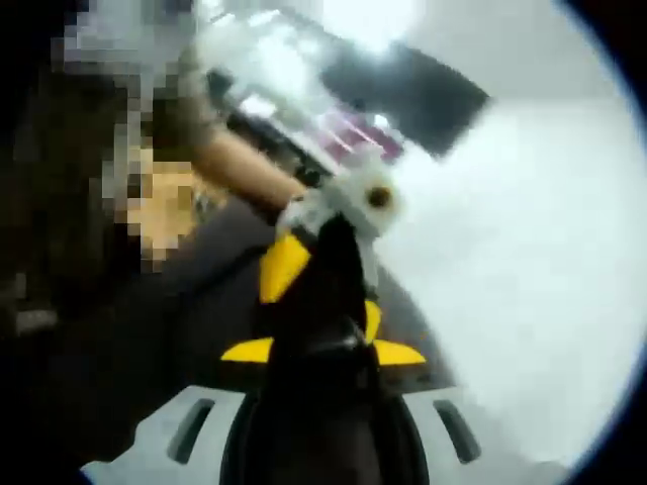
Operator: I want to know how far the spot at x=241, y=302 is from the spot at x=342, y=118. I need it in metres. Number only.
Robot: 0.818
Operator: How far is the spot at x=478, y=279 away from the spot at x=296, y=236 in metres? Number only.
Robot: 0.743
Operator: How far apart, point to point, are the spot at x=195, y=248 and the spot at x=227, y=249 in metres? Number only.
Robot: 0.033
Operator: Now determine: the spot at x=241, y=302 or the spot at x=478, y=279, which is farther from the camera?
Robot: spot at x=478, y=279
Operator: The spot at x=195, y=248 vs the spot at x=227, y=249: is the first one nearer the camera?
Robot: yes
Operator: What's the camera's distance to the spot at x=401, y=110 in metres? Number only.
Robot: 0.609
